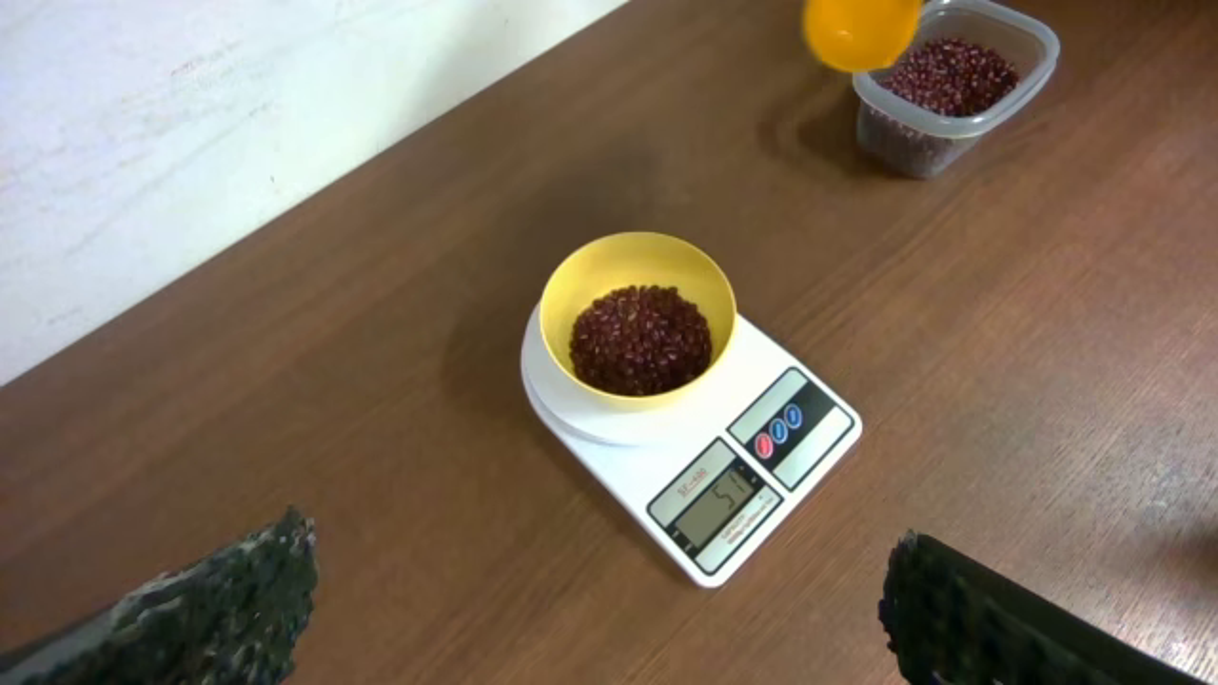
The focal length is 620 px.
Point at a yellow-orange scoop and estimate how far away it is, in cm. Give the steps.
Pixel: (861, 31)
Edges: (805, 36), (912, 36)
Apparent size = 912 − 805 = 107 px
True size ≈ 6.1 cm
Distance = focal length × true size ÷ apparent size = 620 × 6.1 ÷ 107 = 35.3 cm
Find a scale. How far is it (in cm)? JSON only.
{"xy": [712, 463], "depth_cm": 39.0}
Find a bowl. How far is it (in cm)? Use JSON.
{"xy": [623, 259], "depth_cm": 41.8}
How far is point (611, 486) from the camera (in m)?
0.39
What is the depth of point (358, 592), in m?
0.39
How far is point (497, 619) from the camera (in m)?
0.37
